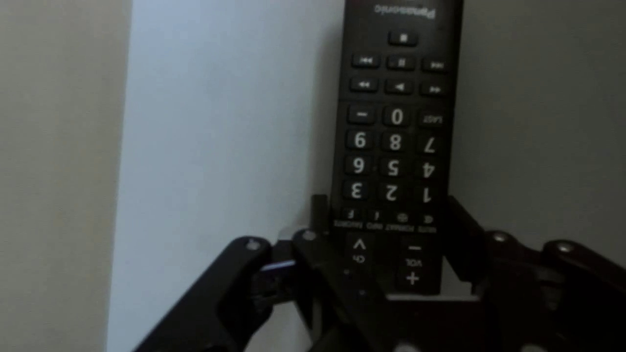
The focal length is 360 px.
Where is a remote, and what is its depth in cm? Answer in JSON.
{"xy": [401, 32], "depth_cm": 15.2}
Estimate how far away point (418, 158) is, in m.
0.150
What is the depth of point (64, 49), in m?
0.150
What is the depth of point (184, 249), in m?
0.175
